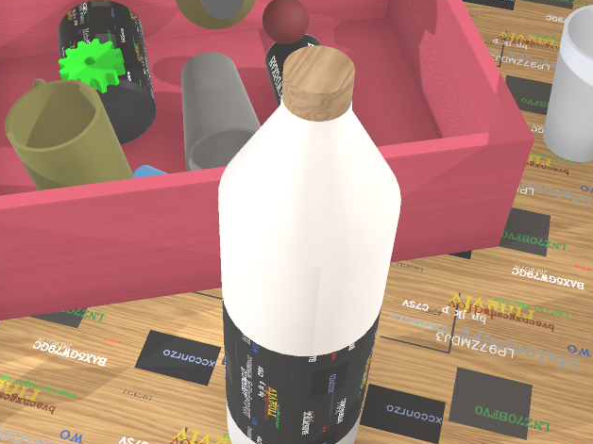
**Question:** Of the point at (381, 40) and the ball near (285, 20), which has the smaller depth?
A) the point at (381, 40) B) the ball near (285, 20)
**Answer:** B

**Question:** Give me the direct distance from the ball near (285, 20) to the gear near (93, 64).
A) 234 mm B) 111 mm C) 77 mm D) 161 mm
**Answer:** D

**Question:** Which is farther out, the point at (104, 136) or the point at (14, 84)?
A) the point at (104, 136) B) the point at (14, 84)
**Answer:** B

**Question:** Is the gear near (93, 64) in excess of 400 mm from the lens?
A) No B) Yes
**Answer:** B

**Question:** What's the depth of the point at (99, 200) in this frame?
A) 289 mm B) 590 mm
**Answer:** B

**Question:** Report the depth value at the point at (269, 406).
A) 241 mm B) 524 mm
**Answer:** B

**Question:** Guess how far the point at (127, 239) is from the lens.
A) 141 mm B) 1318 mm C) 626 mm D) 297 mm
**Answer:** C

